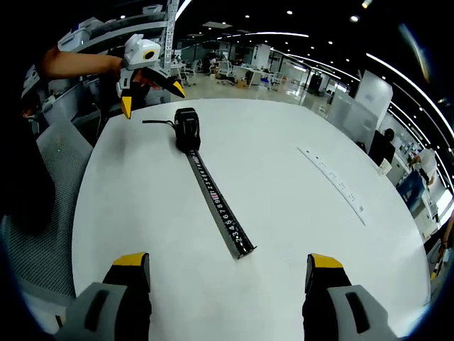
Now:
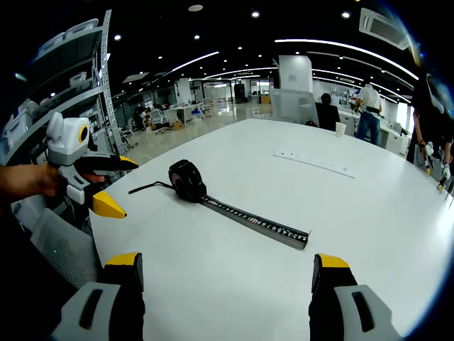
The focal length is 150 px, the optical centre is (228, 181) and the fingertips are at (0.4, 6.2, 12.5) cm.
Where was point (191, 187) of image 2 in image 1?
[183, 135]
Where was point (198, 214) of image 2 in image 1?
[177, 162]
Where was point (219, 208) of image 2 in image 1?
[196, 167]
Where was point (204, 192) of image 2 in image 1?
[197, 147]
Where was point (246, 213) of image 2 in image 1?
[214, 185]
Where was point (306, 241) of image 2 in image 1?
[246, 254]
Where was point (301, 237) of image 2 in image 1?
[243, 245]
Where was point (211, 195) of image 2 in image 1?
[201, 153]
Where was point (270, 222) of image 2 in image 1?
[228, 207]
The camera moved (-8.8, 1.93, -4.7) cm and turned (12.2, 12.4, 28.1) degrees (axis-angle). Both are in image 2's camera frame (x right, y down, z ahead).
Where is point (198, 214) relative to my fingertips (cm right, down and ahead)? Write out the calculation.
Match in image 1: (177, 162)
Lens distortion: small
With the camera's turn undone = (177, 162) rotated by (-12.2, -12.4, -28.1) degrees = (142, 231)
Parallax in x = 142 - 198 = -56 px
Pixels from centre = 142 - 228 = -86 px
Depth = (focal length * move right - pixels from centre * move ahead) / parallax = (150 * (-8.8) - (-86) * (-4.7)) / (-56) = (-1320 - 404.2) / (-56) = -1724.2 / (-56) = 30.8 cm
Right of the camera ~ -6.2 cm
Down from the camera ~ 6.9 cm
From the fingertips = (right, down, depth) - fingertips = (-6.2, 6.9, 30.8) - (0.4, 6.2, 12.5) = (-6.6, 0.7, 18.3) cm
Between the fingers? no
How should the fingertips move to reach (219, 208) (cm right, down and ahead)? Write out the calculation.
Match in image 1: (196, 167)
Lens distortion: small
With the camera's turn undone = (196, 167) rotated by (-12.2, -12.4, -28.1) degrees = (165, 225)
Parallax in x = 165 - 219 = -54 px
Pixels from centre = 165 - 228 = -63 px
Depth = (focal length * move right - pixels from centre * move ahead) / parallax = (150 * (-8.8) - (-63) * (-4.7)) / (-54) = (-1320 - 296.1) / (-54) = -1616.1 / (-54) = 29.9 cm
Right of the camera = (x - centre x) * depth / focal length = (219 - 228) * 29.9 / 150 = -1.8 cm
Down from the camera = (y - centre y) * depth / focal length = (208 - 181) * 29.9 / 150 = 5.4 cm
From the fingertips = (right, down, depth) - fingertips = (-1.8, 5.4, 29.9) - (0.4, 6.2, 12.5) = (-2.2, -0.8, 17.4) cm
Between the fingers? no
